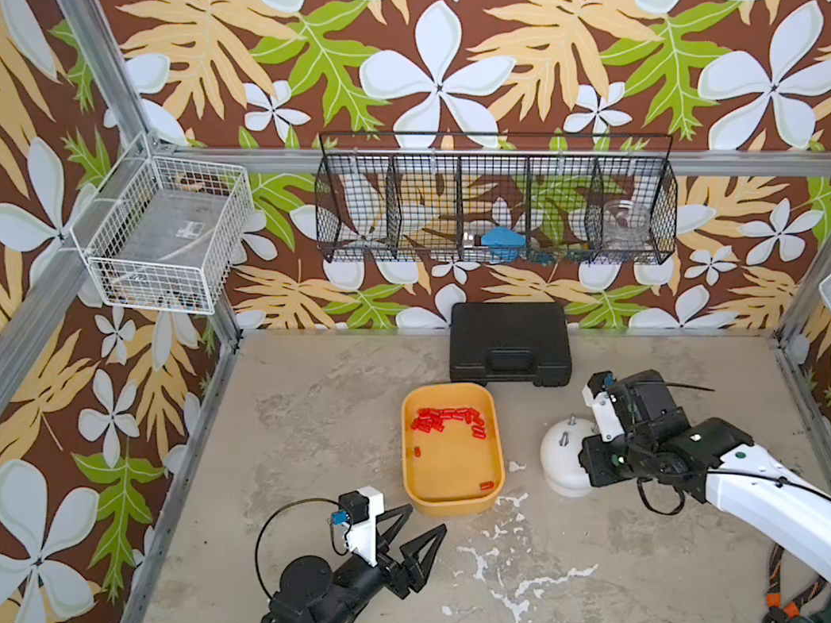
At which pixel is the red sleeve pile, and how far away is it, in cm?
(432, 418), 108.1 cm
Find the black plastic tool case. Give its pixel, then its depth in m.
(490, 340), 1.162 m
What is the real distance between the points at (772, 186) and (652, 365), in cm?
38.9
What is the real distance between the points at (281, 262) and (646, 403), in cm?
79.0
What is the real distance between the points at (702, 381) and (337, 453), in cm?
72.1
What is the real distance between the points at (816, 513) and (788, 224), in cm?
74.7
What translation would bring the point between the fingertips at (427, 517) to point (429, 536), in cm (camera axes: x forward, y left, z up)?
-5.1, -0.8, -1.3
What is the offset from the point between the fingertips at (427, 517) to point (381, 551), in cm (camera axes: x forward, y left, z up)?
-6.6, 5.2, -2.9
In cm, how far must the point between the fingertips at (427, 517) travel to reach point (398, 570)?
10.3
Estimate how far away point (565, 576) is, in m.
0.903
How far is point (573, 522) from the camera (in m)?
0.962
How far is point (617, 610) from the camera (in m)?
0.869
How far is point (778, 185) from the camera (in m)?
1.006
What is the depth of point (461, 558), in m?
0.923
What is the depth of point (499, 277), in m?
1.161
